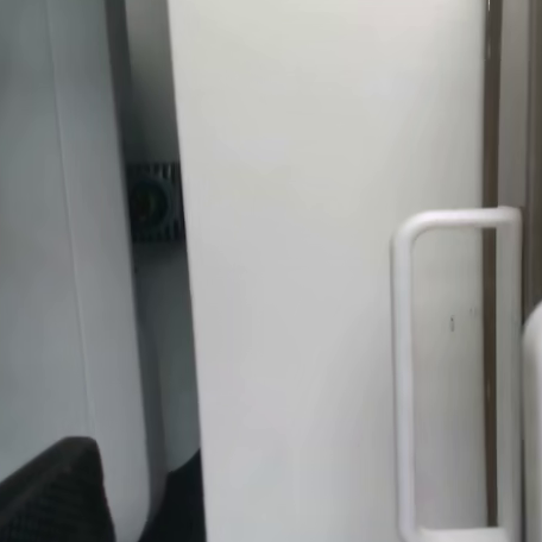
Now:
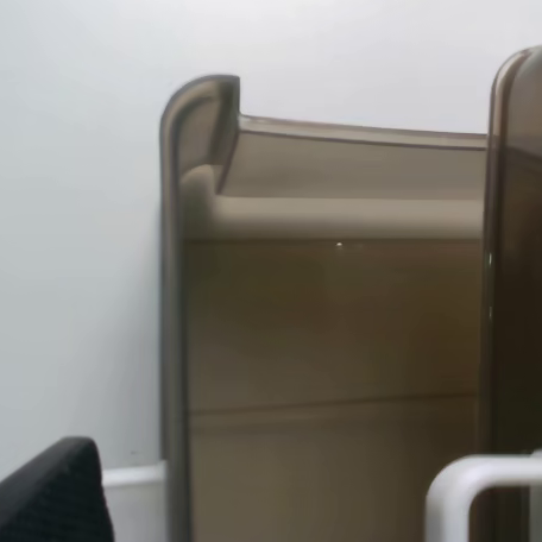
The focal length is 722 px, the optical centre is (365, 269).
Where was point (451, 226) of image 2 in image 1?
out of view
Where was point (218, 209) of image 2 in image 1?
out of view
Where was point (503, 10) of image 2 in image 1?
out of view
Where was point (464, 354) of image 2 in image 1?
out of view
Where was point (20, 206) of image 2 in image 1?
out of view
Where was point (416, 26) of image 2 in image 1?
out of view
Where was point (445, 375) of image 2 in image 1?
out of view
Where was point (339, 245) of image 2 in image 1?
out of view
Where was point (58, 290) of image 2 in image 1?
[377, 34]
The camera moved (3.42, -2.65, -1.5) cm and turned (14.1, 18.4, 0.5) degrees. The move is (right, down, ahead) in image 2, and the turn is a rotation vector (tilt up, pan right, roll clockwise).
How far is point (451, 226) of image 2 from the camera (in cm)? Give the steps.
Match in image 1: out of view, so can't triangulate
Depth ≈ 31.9 cm
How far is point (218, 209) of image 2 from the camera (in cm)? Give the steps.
Match in image 1: out of view, so can't triangulate
Depth ≈ 28.8 cm
